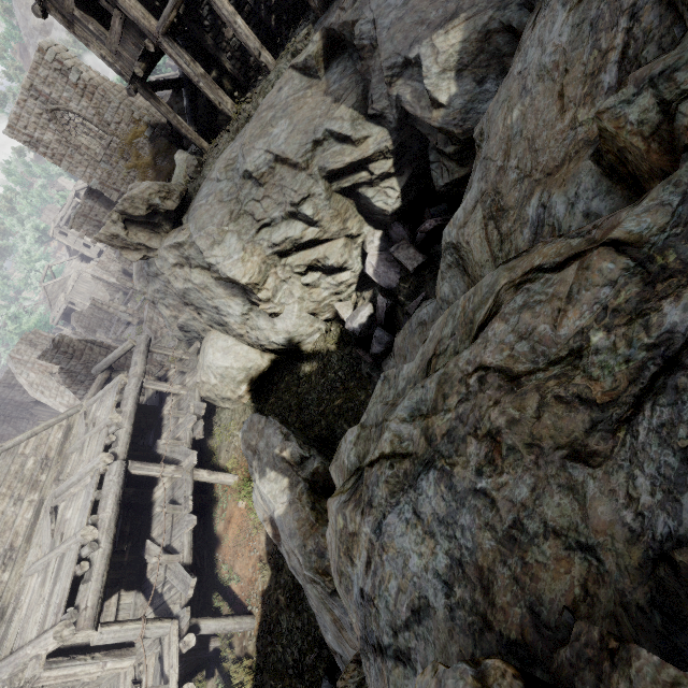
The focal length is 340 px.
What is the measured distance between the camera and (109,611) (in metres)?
10.2

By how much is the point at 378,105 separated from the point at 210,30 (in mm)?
8851

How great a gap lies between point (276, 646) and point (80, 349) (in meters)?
18.1

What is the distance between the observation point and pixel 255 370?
14188 mm

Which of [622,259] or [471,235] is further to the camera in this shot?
[471,235]

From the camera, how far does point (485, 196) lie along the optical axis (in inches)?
168

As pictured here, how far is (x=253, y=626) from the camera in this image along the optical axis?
10375 mm

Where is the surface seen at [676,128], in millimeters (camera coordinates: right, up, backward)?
(1965, 1273, -2031)

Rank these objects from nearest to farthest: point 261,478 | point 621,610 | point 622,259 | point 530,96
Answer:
point 621,610 → point 622,259 → point 530,96 → point 261,478

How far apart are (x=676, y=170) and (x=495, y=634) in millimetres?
2732

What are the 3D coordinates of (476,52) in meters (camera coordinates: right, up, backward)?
(2.58, 5.67, -6.68)

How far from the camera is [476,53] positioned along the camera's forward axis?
6.69 m

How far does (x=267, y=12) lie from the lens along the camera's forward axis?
39.1 feet

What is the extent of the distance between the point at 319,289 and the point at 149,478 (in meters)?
10.3

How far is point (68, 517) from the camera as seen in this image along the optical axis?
10.3 meters

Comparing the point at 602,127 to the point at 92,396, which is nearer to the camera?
the point at 602,127

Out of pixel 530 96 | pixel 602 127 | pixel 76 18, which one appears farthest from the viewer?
pixel 76 18

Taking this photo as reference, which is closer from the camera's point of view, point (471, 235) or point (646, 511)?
point (646, 511)

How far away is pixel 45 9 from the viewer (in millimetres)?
11008

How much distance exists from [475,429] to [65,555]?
12.3 metres

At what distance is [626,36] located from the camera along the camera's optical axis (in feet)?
9.34

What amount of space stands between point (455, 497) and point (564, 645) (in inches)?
33.9

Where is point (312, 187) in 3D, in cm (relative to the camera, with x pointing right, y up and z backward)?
(-92, 456, -1002)
